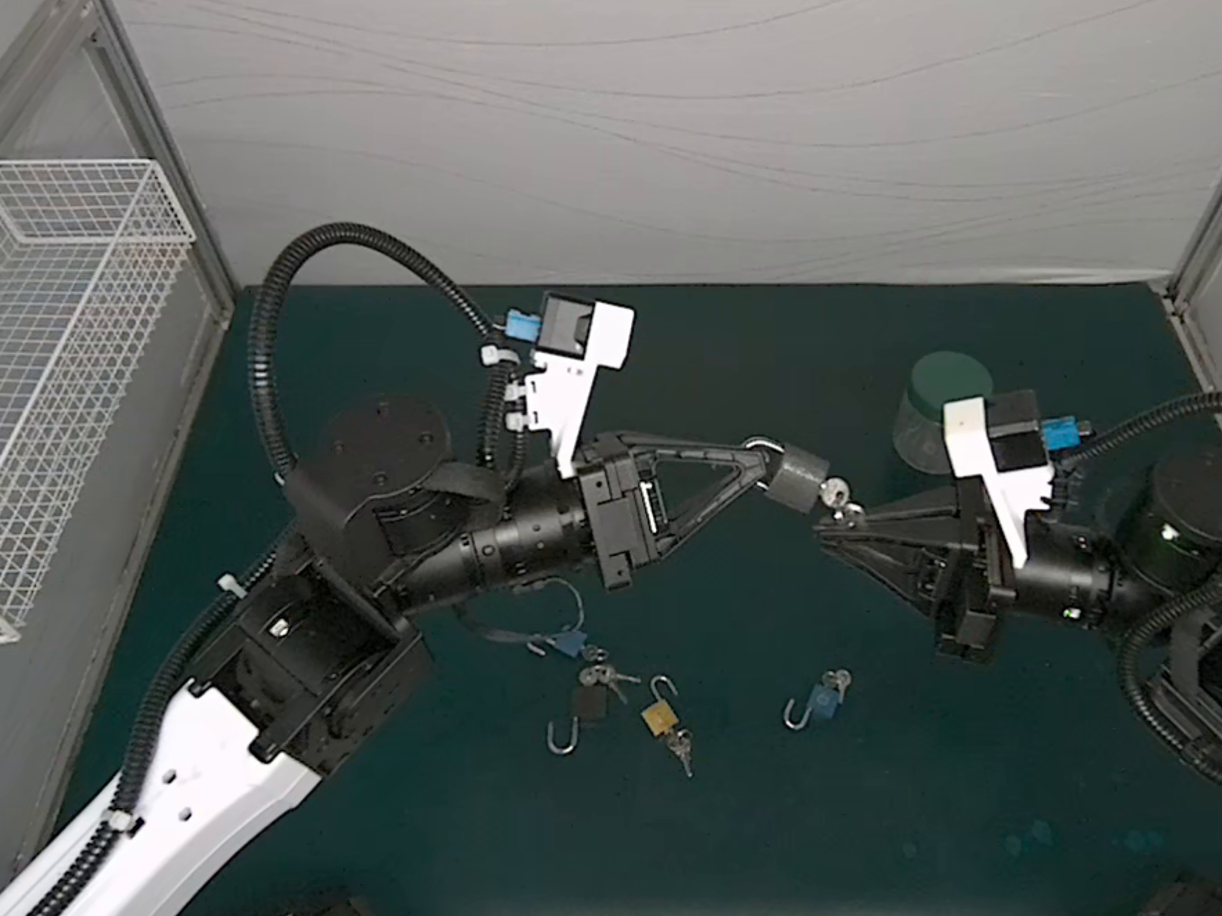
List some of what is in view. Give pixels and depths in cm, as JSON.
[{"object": "blue padlock with keys", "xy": [825, 698], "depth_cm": 90.3}, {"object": "brass padlock with keys", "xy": [660, 720], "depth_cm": 89.2}, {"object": "small blue padlock", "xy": [570, 642], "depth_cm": 94.0}]
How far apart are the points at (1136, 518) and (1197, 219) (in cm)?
82.8
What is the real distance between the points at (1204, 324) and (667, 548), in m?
1.03
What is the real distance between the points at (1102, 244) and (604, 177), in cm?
61.7
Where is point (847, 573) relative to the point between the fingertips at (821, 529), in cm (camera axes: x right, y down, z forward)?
1.5, 2.5, -0.3
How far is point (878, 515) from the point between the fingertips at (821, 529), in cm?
3.5
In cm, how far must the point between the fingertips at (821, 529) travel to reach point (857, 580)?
3.6
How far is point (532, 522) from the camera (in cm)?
50.2
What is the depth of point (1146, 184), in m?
1.17
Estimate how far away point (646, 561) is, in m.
0.52
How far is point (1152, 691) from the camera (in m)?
0.52
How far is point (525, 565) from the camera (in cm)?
50.7
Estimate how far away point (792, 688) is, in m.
0.91
